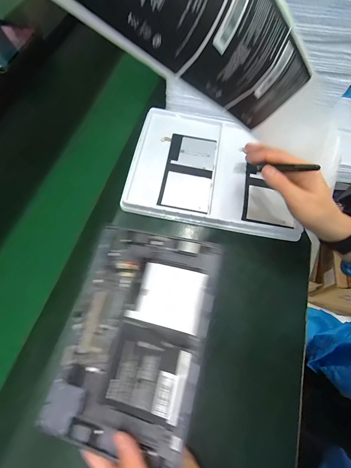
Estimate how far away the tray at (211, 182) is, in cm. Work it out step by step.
Opposite edges: (121, 196), (303, 230)
Physical span ≈ 35.6 cm
Apparent span = √((303 − 121)² + (230 − 196)²) = 185 px
Focal length ≈ 230 px
Depth = focal length × physical span / apparent span = 230 × 35.6 / 185 = 44.3 cm
